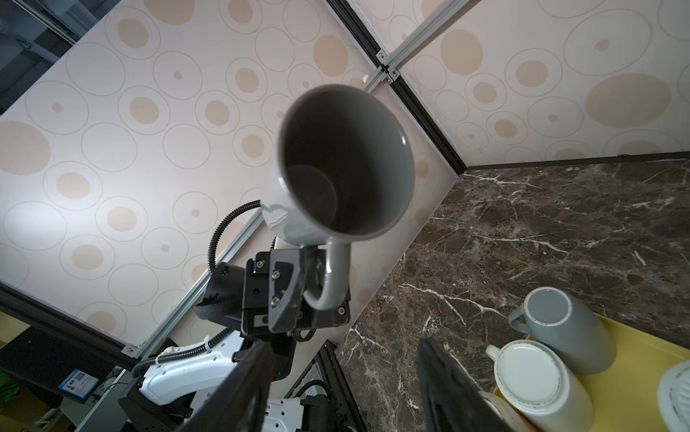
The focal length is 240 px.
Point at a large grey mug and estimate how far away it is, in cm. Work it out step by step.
Location: (561, 323)
Opposite edges: (553, 349), (585, 305)
Span in the image = √((585 - 553)² + (349 - 305)²) = 54 px
Actual span ≈ 6.5 cm
Distance = focal length × actual span / span in the image = 240 × 6.5 / 54 = 28.9 cm
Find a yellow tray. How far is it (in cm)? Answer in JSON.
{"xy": [621, 389], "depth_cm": 29.8}
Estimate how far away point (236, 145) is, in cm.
65.1
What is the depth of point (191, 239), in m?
0.64
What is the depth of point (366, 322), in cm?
71.6
